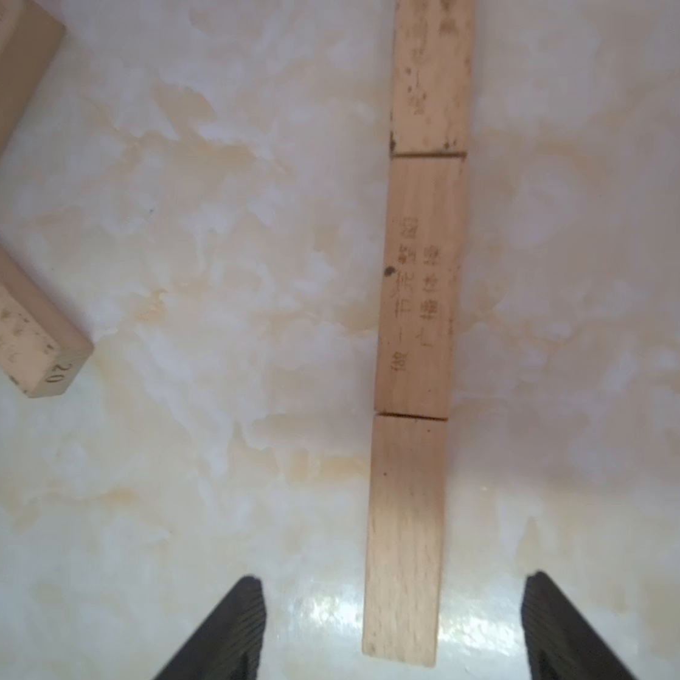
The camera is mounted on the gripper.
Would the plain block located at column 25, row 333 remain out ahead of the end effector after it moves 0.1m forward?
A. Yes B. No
B
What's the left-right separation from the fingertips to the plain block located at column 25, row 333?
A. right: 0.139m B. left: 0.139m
B
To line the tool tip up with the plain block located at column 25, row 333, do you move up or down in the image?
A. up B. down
A
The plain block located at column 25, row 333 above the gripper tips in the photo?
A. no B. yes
B
